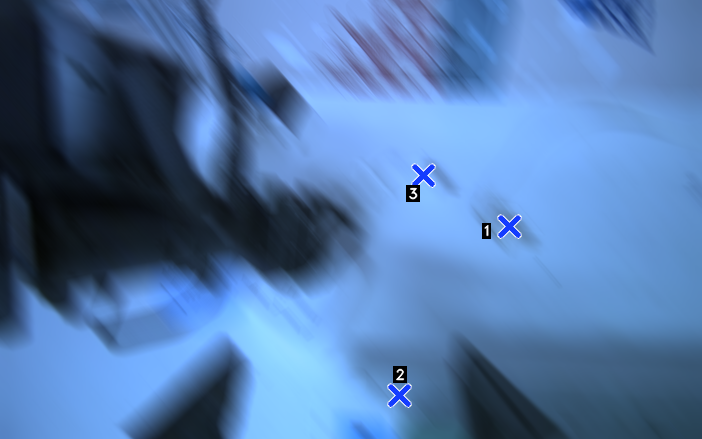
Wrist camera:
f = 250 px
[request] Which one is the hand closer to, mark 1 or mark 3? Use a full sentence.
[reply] Among mark 1 and mark 3, the end effector's fingertips are closer to mark 1.
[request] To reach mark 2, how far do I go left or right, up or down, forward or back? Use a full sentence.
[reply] The move that takes the tool tip to mark 2, in its own frame, is 3.5 centimetres right, 9.2 centimetres down and 3.7 centimetres forward.
